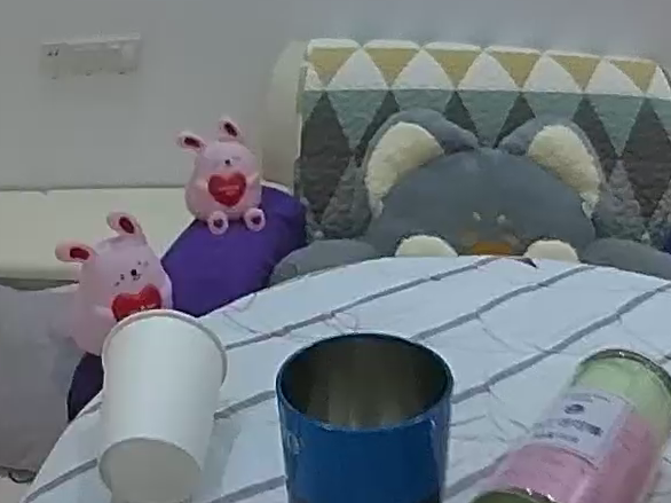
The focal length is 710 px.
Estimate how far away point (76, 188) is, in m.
1.527
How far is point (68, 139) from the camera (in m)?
1.467
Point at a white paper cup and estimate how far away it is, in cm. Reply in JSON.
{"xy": [167, 364], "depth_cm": 36.2}
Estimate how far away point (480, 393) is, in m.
0.437
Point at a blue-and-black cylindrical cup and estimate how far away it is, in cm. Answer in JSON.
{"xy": [364, 407], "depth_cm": 29.3}
